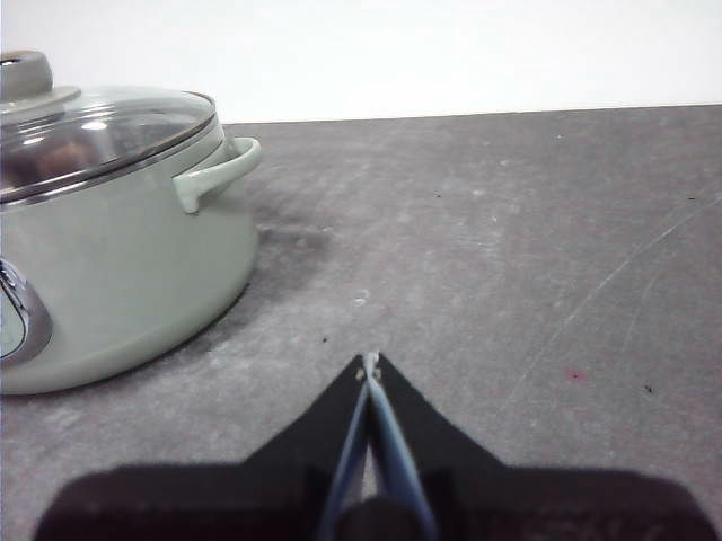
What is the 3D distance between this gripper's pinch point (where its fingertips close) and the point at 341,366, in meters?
0.19

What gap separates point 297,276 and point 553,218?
230 mm

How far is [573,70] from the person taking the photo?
678 mm

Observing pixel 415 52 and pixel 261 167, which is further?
pixel 415 52

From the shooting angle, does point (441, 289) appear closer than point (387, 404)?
No

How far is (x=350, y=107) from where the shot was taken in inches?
31.54

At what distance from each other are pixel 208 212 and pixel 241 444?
0.15 meters

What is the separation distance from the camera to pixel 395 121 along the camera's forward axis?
0.77m

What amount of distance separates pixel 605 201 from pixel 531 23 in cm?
32.3

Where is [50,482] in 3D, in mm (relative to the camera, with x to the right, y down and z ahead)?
(-171, 115, 273)

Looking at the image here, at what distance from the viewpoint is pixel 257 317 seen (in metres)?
0.38

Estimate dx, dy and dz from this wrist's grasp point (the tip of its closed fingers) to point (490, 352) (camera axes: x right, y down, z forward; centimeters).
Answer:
(7.5, 2.6, 18.2)

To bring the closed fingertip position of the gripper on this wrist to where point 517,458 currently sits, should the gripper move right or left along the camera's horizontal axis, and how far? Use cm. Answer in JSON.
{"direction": "right", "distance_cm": 7.2}

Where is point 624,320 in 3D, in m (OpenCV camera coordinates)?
(0.161, 0.033, 0.324)

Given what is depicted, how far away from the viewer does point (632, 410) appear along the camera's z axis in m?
0.27

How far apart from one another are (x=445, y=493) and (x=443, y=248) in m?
0.38

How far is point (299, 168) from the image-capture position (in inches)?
25.44

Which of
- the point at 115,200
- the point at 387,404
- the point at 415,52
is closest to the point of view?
the point at 387,404

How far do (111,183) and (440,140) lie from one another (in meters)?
0.47

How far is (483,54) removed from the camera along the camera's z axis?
0.70 meters

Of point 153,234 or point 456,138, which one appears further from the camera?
point 456,138

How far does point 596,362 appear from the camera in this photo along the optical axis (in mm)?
298

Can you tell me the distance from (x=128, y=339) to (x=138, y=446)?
0.06 m

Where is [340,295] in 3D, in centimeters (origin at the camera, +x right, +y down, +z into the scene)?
(-2.3, 2.1, 39.1)

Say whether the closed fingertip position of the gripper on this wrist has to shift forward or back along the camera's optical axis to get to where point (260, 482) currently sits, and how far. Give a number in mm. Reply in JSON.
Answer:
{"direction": "back", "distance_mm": 79}

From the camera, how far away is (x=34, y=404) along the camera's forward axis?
328 mm

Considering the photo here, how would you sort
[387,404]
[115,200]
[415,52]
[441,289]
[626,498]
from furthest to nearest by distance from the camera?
[415,52] > [441,289] > [115,200] > [387,404] > [626,498]
